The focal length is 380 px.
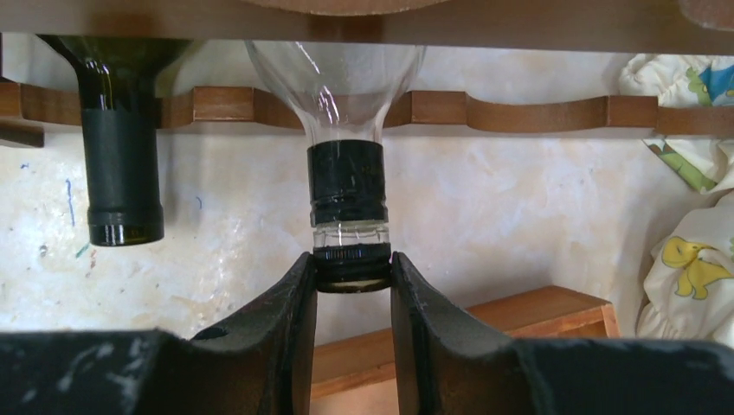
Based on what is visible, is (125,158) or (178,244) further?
(178,244)

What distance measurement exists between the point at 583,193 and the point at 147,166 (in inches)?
9.19

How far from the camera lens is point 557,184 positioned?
0.720 ft

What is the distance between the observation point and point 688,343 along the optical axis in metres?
0.034

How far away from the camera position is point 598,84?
222mm

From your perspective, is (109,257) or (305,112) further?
(109,257)

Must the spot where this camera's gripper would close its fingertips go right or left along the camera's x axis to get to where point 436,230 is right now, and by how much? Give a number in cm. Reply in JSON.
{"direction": "right", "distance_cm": 4.3}

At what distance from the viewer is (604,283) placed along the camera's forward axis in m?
0.221

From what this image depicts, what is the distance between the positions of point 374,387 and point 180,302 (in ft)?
0.378

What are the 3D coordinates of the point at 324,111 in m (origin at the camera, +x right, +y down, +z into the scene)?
(-0.015, -0.034, 0.127)

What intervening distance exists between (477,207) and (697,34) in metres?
0.133

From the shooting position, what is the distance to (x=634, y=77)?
0.681ft

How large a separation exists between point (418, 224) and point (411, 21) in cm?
13.8

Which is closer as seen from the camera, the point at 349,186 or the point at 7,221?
the point at 349,186

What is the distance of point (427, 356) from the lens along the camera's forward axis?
63 millimetres

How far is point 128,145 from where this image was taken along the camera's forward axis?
0.158 metres

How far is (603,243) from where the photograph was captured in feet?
0.727

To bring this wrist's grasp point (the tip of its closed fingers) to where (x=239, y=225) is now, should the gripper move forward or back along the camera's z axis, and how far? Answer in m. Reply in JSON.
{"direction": "forward", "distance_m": 0.054}

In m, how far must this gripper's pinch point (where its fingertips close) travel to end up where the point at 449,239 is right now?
0.082

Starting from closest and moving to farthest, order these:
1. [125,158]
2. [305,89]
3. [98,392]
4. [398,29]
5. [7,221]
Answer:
[98,392]
[398,29]
[305,89]
[125,158]
[7,221]

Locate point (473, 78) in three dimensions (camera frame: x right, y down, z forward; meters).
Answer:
(0.061, -0.076, 0.215)

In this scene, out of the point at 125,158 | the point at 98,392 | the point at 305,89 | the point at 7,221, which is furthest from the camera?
the point at 7,221

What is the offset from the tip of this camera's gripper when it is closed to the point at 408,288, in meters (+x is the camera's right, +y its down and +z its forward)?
(0.015, 0.001, -0.046)

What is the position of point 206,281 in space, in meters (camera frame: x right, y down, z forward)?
(-0.087, 0.039, 0.201)

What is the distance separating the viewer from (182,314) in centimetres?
20.0

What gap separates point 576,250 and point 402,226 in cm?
10.5

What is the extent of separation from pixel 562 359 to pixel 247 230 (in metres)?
0.189
